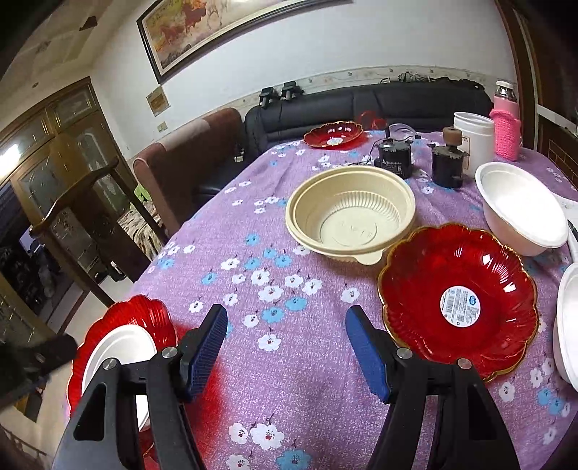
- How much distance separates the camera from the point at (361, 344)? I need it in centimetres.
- 8.8 cm
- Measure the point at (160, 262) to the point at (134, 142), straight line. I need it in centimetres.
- 304.4 cm
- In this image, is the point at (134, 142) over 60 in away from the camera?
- yes
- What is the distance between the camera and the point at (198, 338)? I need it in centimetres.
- 8.4 cm
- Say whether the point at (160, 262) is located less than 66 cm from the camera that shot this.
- yes
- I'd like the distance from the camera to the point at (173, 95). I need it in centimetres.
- 162.9 cm
